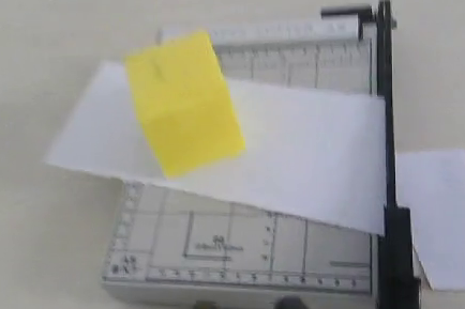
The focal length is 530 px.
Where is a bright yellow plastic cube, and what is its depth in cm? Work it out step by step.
Position in the image: (181, 97)
Edges: (161, 43), (204, 163)
Span in pixels = sqrt((204 - 161)^2 + (163 - 43)^2) = 127 px
Actual span ≈ 8.6 cm
Depth = focal length * actual span / span in pixels = 530 * 8.6 / 127 = 35.9 cm
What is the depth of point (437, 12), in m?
0.455
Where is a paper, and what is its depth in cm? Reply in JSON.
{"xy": [434, 181], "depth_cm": 37.4}
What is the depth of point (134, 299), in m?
0.363
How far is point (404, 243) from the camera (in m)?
0.286
